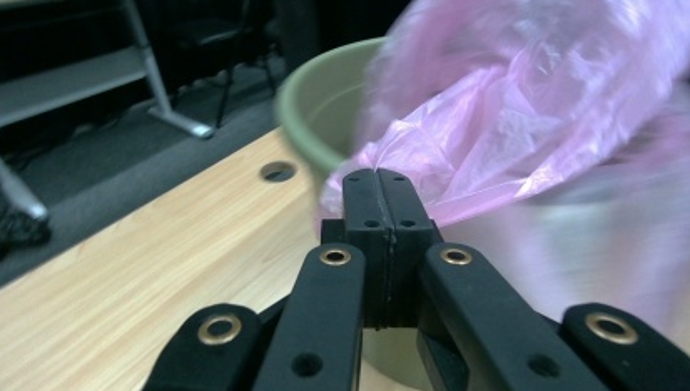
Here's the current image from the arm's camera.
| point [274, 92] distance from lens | 224.9 centimetres. |
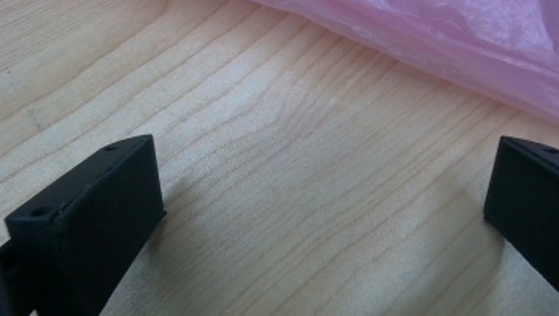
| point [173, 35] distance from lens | 12.6 centimetres. |
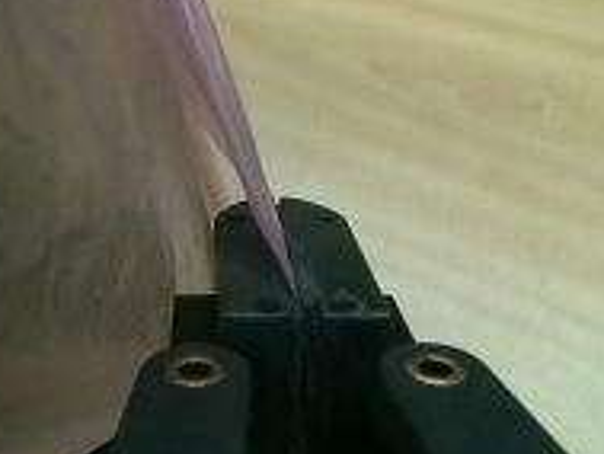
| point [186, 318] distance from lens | 8.7 centimetres. |
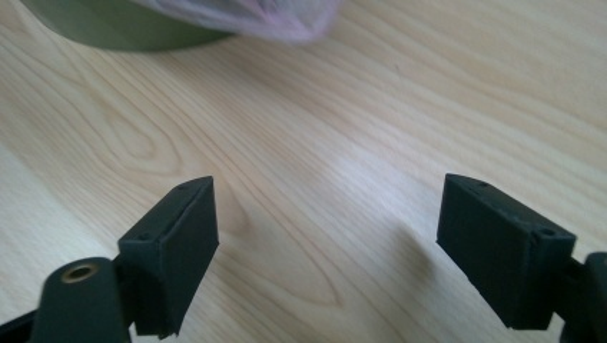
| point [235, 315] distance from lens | 10.0 centimetres. |
